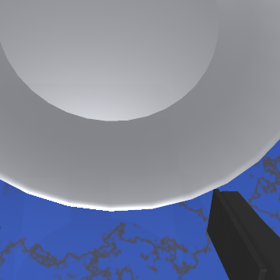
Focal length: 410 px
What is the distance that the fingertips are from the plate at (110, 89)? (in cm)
~8.2 cm

